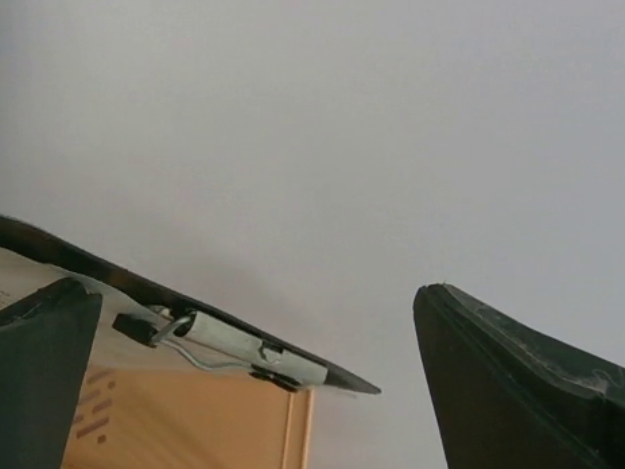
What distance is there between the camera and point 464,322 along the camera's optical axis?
11.7cm

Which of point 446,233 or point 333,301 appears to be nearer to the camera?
point 446,233

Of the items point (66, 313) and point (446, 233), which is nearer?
point (66, 313)

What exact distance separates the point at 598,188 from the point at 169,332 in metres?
0.200

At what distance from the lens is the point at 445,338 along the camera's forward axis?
5.02 inches

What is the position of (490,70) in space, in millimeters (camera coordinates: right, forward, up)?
(84, 283, 78)

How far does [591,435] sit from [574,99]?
22.5 cm

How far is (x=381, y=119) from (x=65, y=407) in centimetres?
22.4

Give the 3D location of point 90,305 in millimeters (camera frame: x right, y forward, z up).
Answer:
(-52, 133, -17)

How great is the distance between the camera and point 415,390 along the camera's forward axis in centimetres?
28.9

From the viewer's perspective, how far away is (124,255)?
374mm

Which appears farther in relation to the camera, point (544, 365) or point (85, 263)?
point (85, 263)

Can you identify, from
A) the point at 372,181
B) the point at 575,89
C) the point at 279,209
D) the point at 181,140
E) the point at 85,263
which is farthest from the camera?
the point at 181,140

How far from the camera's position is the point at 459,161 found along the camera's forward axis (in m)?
0.286

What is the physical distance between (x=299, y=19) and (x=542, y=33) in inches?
5.11

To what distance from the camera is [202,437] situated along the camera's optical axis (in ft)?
1.031

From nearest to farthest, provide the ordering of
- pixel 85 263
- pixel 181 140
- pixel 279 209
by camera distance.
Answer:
pixel 85 263 < pixel 279 209 < pixel 181 140

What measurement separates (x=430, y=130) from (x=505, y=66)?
0.045 m

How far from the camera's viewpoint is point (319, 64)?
323 millimetres

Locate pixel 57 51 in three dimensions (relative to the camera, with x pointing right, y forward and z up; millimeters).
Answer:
(-189, 412, 135)

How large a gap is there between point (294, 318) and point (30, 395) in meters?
0.223

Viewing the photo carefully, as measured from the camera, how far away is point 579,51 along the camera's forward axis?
0.266 m

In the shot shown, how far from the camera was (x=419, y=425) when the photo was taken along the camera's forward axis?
0.287 meters
